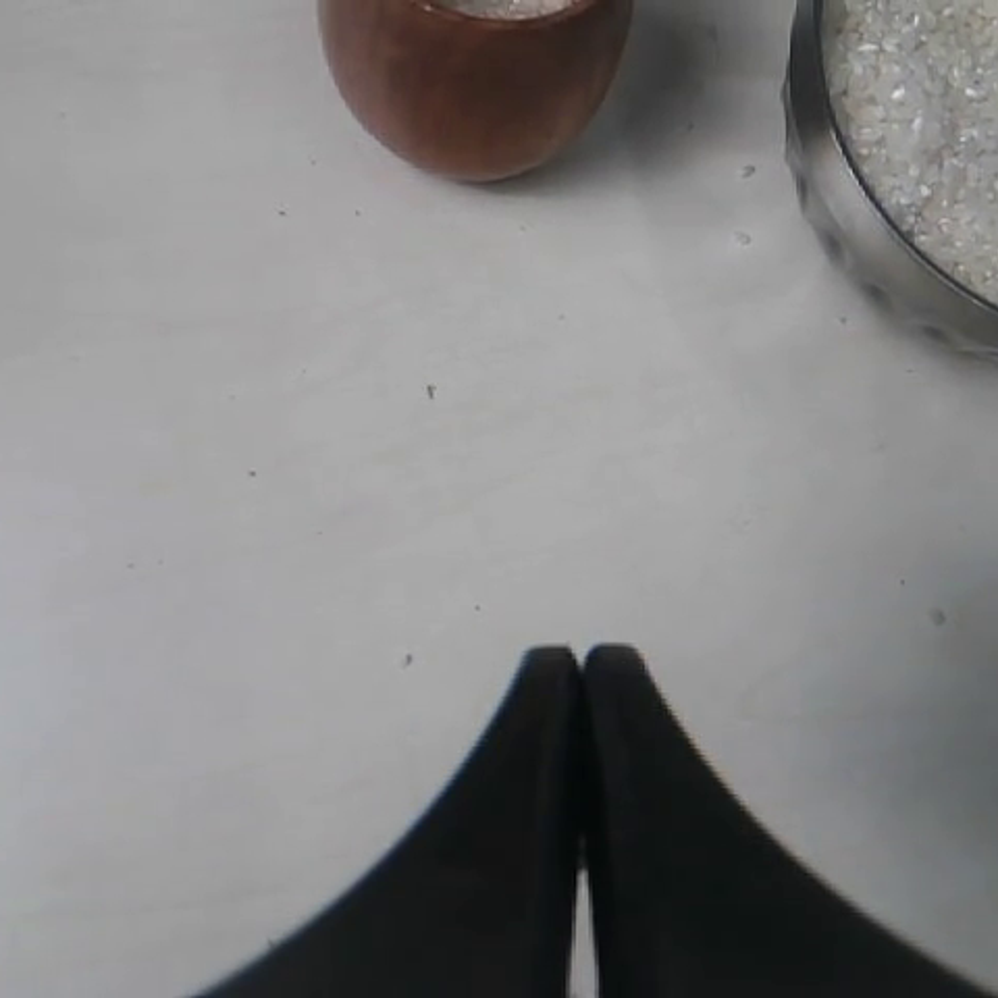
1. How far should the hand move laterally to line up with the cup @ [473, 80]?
left 0.9 inches
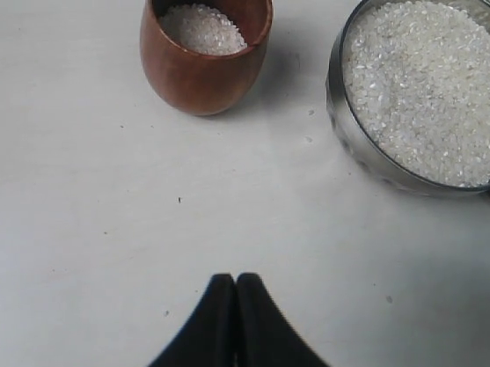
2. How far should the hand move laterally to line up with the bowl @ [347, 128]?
right 2.6 inches
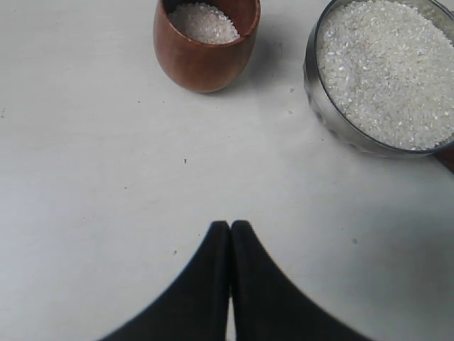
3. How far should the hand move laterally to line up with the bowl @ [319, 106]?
right 2.7 inches
